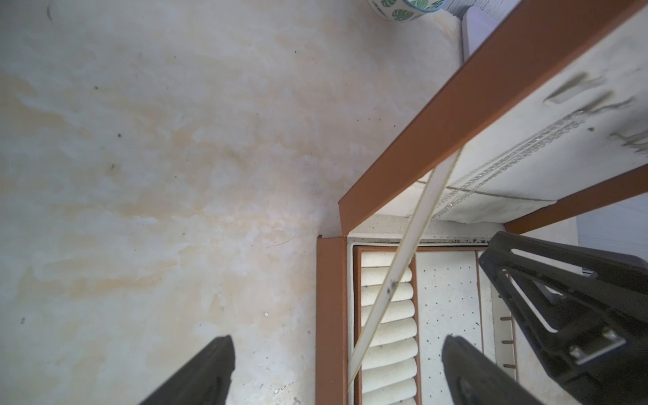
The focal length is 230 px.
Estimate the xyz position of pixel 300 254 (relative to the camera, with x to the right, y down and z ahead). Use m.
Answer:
(-0.030, 0.037, 0.219)

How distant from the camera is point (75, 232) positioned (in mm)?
153

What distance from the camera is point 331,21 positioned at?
26.0 centimetres

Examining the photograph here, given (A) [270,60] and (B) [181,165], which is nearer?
(B) [181,165]

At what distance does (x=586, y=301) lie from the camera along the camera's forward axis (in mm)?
119

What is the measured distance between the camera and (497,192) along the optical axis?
180 millimetres

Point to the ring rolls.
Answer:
(386, 326)

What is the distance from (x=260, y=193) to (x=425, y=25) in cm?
33.5

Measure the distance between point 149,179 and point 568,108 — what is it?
25.6 cm

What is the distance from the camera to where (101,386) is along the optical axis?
151 millimetres

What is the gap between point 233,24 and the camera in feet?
0.69

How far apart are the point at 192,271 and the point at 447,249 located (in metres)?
0.23

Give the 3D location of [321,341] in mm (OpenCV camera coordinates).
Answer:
(-9, 107, 203)

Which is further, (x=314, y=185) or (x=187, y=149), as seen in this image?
(x=314, y=185)

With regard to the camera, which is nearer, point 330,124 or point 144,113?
point 144,113

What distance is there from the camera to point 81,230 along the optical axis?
0.15 meters

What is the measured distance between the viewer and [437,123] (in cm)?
10.4

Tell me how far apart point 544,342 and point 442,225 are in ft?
0.36
